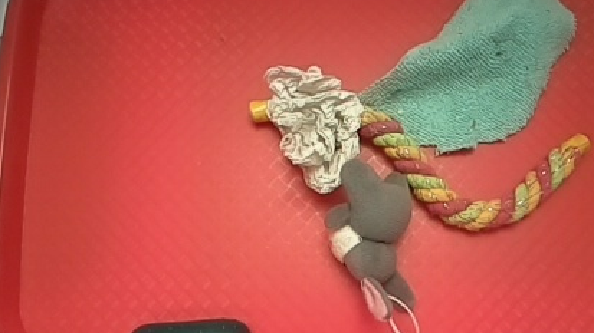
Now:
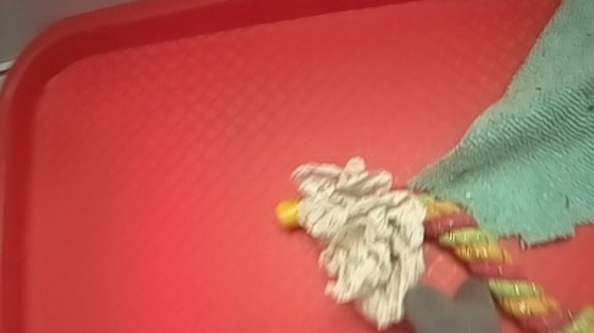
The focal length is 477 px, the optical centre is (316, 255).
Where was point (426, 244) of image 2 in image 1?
[363, 142]
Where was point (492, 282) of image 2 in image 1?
[410, 175]
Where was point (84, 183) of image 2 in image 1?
[85, 73]
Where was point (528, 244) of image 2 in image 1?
[441, 152]
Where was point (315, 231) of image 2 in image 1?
[279, 121]
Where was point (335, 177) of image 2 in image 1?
[298, 77]
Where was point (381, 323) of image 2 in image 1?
[323, 189]
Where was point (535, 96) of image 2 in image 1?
[456, 38]
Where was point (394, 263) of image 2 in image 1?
[337, 150]
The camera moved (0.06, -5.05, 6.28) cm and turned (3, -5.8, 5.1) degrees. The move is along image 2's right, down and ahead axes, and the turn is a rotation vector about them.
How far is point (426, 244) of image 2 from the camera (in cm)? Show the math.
Match in image 1: (363, 142)
Lens distortion: small
Corrected for the turn = (363, 142) rotated by (-3, 5.8, -5.1) degrees = (402, 161)
Disparity in y = 161 - 244 = -83 px
Pixels from centre = 161 - 255 = -94 px
Depth = (focal length * move down - pixels from centre * move ahead) / disparity = (477 * (-5.05) - (-94) * 6.28) / (-83) = (-2408.85 - (-590.32)) / (-83) = -1818.53 / (-83) = 21.9 cm
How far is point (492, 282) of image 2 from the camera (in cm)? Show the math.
Match in image 1: (410, 175)
Lens distortion: small
Corrected for the turn = (410, 175) rotated by (-3, 5.8, -5.1) degrees = (454, 188)
Disparity in y = 188 - 282 = -94 px
Pixels from centre = 188 - 255 = -67 px
Depth = (focal length * move down - pixels from centre * move ahead) / disparity = (477 * (-5.05) - (-67) * 6.28) / (-94) = (-2408.85 - (-420.76)) / (-94) = -1988.09 / (-94) = 21.1 cm
